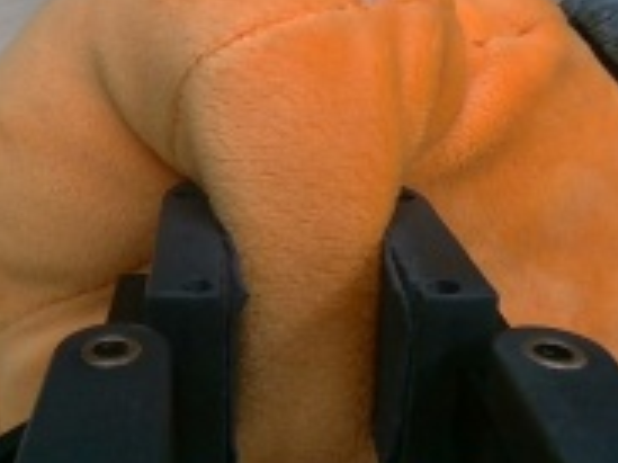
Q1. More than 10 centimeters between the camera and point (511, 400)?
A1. No

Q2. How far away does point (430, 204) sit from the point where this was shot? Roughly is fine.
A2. ~10 centimeters

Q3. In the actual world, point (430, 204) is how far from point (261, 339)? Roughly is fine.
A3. ~3 centimeters

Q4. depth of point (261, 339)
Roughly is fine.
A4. ~9 centimeters

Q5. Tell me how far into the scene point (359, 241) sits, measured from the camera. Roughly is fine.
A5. ~9 centimeters

